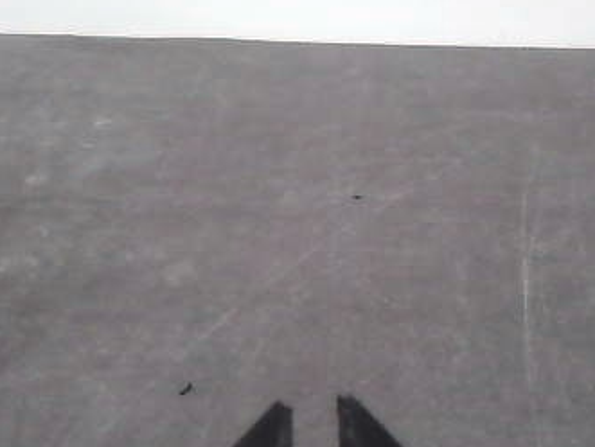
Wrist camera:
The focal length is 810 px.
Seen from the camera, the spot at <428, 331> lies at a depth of 34.5 cm.
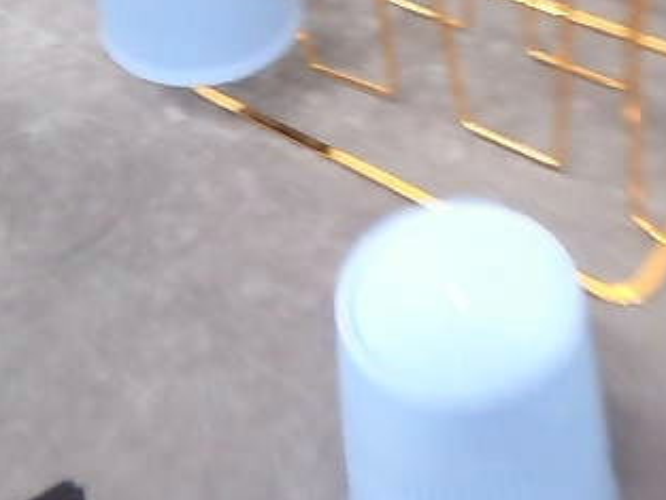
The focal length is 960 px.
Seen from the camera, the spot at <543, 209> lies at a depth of 36.3 cm.
